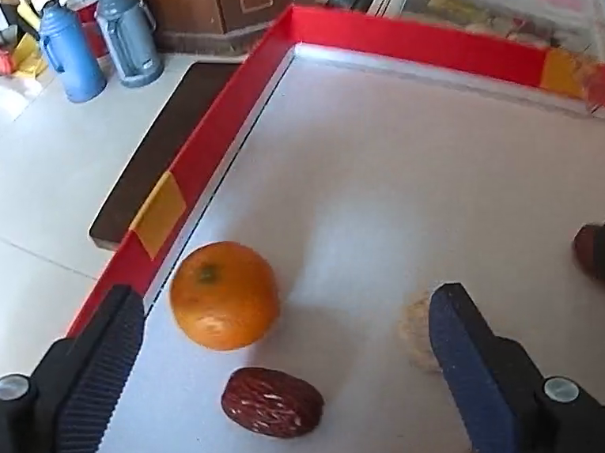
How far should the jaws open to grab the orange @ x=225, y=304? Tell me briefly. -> The estimated width of the orange @ x=225, y=304 is 0.028 m.
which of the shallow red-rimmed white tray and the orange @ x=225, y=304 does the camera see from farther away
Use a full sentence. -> Of the shallow red-rimmed white tray and the orange @ x=225, y=304, the more distant from the viewpoint is the shallow red-rimmed white tray.
